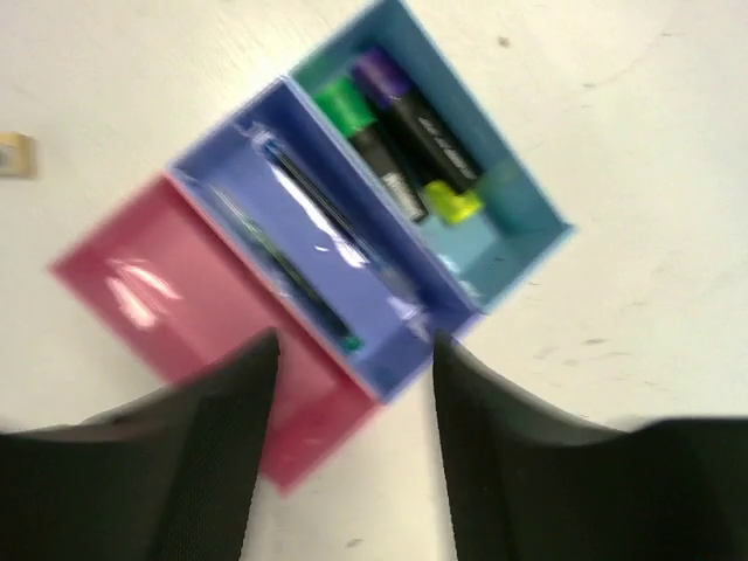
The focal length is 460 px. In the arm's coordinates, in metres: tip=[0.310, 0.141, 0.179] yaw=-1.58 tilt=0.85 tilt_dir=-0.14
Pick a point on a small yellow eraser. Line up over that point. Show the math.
Small yellow eraser: at (16, 146)
Going straight down, the gripper lands at: (330, 300)
Error right in the image ≈ -0.183 m
Error up in the image ≈ 0.092 m
Image right, in the arm's axes = (cos(yaw), sin(yaw)) = (cos(-1.58), sin(-1.58)) = (-0.009, -1.000)
Image up, in the arm's axes = (-sin(yaw), cos(yaw)) = (1.000, -0.009)
Move = error right × image right + error up × image up = -0.183 × (-0.009, -1.000) + 0.092 × (1.000, -0.009) = (0.094, 0.182) m
Goal = tip + move = (0.310, 0.141) + (0.094, 0.182) = (0.404, 0.323) m
Distance to move = √(0.094² + 0.182²) = 0.205 m
Lined up to begin with (within 0.02 m)? 0.205 ≥ 0.02, so no
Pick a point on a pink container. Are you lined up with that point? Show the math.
Pink container: at (167, 283)
Going straight down, the gripper lands at: (330, 300)
Error right in the image ≈ -0.104 m
Error up in the image ≈ 0.012 m
Image right, in the arm's axes = (cos(yaw), sin(yaw)) = (cos(-1.58), sin(-1.58)) = (-0.009, -1.000)
Image up, in the arm's axes = (-sin(yaw), cos(yaw)) = (1.000, -0.009)
Move = error right × image right + error up × image up = -0.104 × (-0.009, -1.000) + 0.012 × (1.000, -0.009) = (0.013, 0.104) m
Goal = tip + move = (0.310, 0.141) + (0.013, 0.104) = (0.323, 0.245) m
Distance to move = √(0.013² + 0.104²) = 0.105 m
Lined up (within 0.02 m)? 0.105 ≥ 0.02, so no
